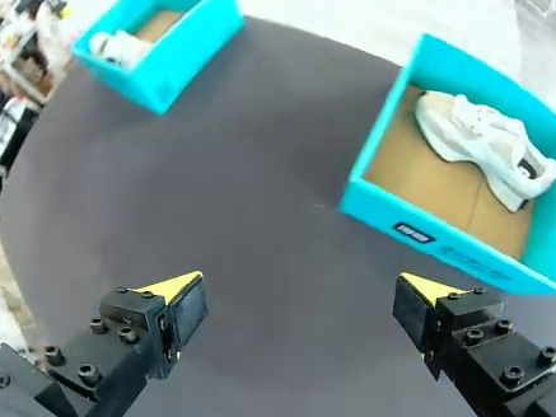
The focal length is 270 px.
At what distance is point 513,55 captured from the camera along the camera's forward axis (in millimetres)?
1223

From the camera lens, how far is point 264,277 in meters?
0.405

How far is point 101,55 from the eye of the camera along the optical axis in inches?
19.52

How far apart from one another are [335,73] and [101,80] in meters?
0.637

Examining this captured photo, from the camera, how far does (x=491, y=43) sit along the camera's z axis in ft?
4.170

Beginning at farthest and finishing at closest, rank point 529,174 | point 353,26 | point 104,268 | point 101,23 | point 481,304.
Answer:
1. point 353,26
2. point 101,23
3. point 104,268
4. point 529,174
5. point 481,304

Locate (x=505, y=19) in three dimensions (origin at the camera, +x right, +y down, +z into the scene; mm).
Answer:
(2095, -1704, 1309)

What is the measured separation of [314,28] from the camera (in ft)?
4.849

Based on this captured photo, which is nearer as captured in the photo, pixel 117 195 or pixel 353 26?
pixel 117 195

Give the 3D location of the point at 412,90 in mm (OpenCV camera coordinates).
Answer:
(258, -223, 432)

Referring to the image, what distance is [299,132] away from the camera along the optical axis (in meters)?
0.452

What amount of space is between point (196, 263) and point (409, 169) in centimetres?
38.5

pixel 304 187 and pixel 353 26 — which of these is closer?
pixel 304 187

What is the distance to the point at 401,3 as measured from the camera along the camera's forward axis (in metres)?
1.457

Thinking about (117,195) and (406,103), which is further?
(117,195)

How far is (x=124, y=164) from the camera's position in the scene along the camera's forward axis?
49.4cm

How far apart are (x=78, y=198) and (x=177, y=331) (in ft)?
1.943

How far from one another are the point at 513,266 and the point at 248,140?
1.491ft

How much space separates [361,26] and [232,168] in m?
1.638

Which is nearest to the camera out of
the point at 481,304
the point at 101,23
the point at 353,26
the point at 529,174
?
the point at 481,304

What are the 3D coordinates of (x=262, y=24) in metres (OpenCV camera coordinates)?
(-0.046, -0.437, 0.534)

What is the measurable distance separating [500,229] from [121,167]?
2.447 feet

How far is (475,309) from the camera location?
0.063 m
